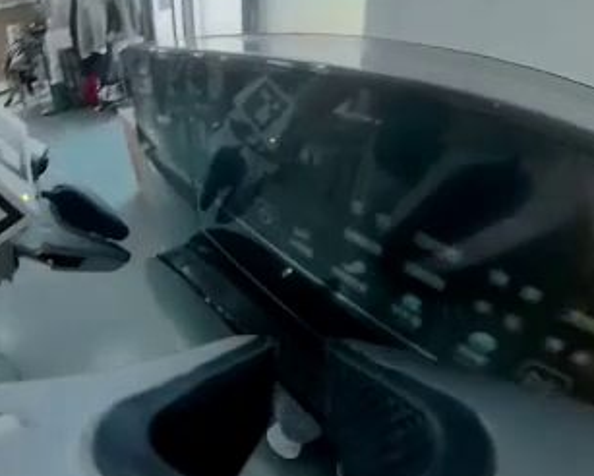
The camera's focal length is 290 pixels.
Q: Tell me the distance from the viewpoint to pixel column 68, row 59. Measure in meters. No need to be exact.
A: 2.54 meters
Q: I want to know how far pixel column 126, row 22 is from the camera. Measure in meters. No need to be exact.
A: 1.95 meters
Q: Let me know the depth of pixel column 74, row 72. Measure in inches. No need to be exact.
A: 102 inches
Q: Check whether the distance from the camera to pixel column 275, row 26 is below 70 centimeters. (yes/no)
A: No
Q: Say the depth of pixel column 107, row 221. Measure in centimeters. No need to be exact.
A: 28 centimeters
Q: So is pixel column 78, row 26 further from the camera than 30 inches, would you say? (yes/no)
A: Yes
